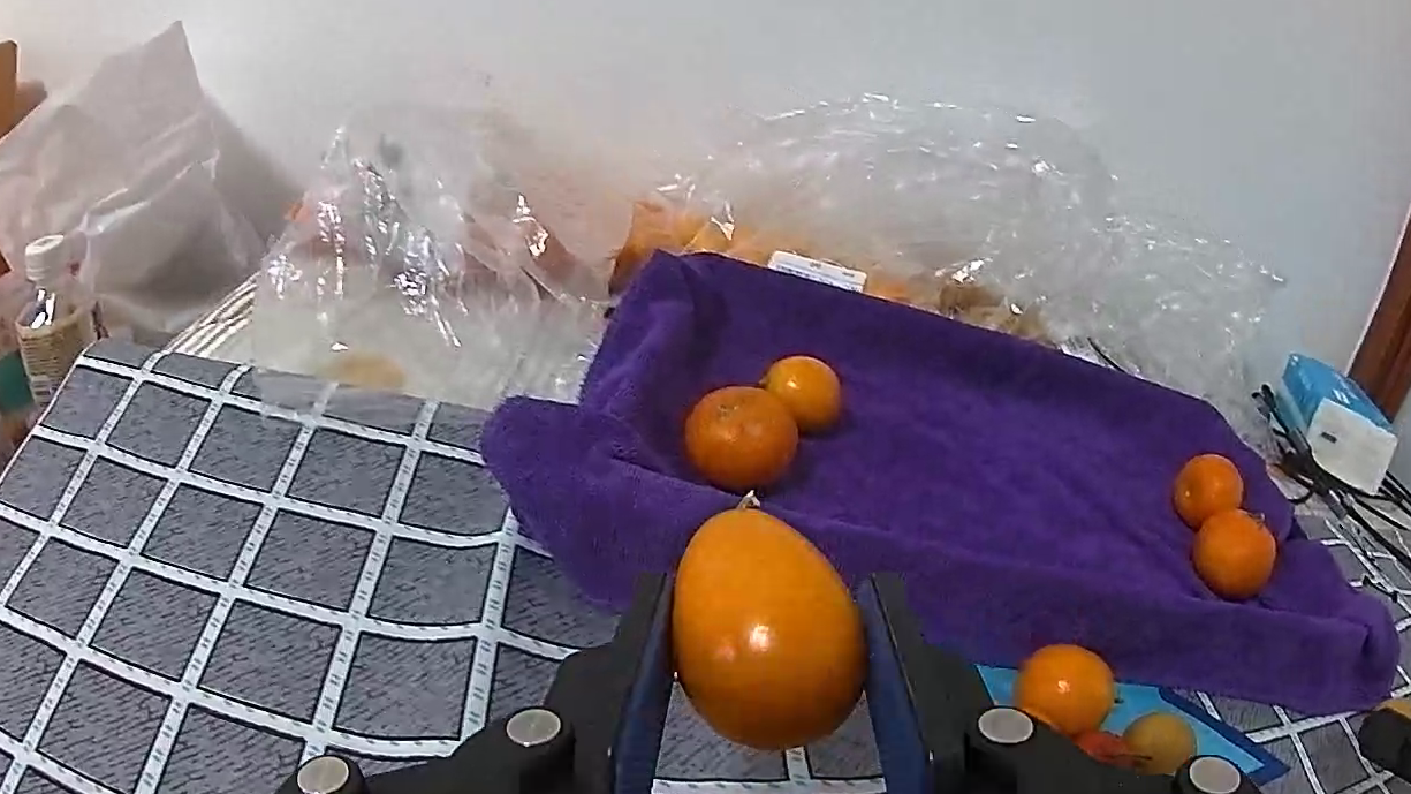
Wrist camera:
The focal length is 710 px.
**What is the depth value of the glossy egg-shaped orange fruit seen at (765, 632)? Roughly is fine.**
The glossy egg-shaped orange fruit seen at (765, 632) sits about 99 millimetres away.

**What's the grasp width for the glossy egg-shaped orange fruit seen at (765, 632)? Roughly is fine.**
Just about 28 millimetres.

